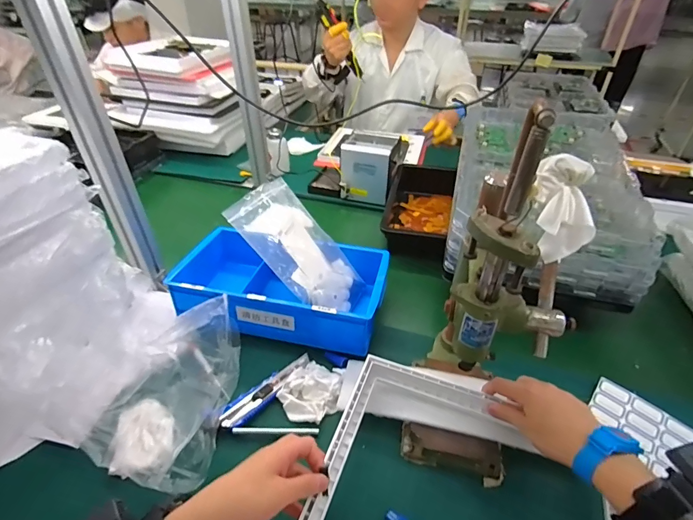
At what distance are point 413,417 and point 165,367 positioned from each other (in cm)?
37.2

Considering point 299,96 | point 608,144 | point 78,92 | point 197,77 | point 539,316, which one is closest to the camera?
point 539,316

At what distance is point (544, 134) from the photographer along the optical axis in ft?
0.966

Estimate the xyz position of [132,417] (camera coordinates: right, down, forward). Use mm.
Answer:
(-294, 217, 535)

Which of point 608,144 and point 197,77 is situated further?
point 197,77

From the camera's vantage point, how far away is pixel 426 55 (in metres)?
1.297

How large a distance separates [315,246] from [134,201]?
321mm

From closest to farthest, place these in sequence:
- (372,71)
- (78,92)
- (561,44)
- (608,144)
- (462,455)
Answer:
(462,455), (78,92), (608,144), (372,71), (561,44)

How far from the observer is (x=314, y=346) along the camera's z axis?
63.8cm

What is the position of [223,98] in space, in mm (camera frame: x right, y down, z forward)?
(-339, -445, 1076)

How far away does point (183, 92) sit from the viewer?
105.4cm

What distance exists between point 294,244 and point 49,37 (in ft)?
1.398

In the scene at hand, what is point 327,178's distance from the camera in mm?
1059

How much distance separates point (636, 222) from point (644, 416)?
0.293 meters

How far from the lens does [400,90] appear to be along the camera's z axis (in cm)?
137.1

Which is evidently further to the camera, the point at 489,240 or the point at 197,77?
the point at 197,77

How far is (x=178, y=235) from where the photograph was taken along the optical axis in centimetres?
105.2

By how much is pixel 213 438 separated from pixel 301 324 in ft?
0.657

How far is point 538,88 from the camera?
1.309 meters

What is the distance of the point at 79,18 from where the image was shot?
4.231 ft

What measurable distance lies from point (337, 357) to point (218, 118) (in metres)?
0.825

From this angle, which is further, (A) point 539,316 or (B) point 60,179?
(B) point 60,179

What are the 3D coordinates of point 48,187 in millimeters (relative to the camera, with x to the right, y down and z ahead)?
(-387, -95, 508)
